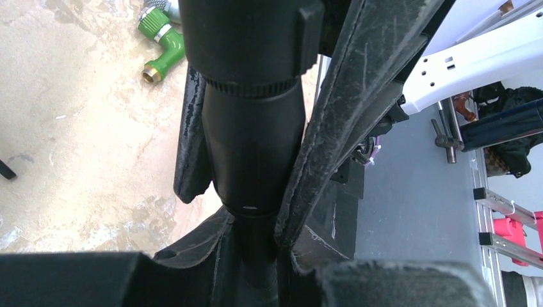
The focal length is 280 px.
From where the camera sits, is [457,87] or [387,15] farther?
[457,87]

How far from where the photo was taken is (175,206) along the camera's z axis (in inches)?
13.20

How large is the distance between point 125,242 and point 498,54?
18.06 inches

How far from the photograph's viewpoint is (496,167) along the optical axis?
1157 mm

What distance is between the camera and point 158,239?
1.036ft

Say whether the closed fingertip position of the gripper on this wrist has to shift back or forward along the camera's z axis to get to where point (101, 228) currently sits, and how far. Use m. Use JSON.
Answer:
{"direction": "forward", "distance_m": 0.143}

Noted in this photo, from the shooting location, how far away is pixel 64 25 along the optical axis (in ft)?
1.073

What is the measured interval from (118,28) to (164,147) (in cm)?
17.1

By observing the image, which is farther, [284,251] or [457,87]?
[457,87]

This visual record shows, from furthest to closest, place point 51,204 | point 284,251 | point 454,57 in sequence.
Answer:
point 454,57 > point 51,204 > point 284,251

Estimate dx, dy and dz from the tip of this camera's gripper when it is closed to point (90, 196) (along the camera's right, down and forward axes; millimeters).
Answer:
(-192, 19, 145)

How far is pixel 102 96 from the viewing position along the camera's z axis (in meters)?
0.327

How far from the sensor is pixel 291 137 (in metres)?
0.079

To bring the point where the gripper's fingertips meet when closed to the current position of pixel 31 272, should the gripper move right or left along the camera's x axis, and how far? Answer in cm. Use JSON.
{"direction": "left", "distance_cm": 2.1}

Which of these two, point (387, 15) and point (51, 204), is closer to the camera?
point (387, 15)

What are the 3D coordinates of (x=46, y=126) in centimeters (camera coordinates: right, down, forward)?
(-24.5, -3.2, 29.1)

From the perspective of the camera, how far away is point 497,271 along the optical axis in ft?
2.165

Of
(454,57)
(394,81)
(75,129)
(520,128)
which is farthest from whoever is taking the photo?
(520,128)

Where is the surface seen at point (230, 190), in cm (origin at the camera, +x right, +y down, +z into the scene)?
(-1.4, 1.1, 8.7)

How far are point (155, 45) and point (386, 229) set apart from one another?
19.08 inches

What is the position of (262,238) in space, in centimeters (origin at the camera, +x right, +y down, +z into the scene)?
(-0.4, 2.6, 8.8)

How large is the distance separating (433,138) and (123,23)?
2.236 ft

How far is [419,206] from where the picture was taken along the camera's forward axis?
0.571m

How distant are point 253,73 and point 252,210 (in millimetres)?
47

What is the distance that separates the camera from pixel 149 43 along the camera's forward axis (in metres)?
0.375

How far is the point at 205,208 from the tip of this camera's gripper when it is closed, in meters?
0.224

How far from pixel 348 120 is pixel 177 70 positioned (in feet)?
1.224
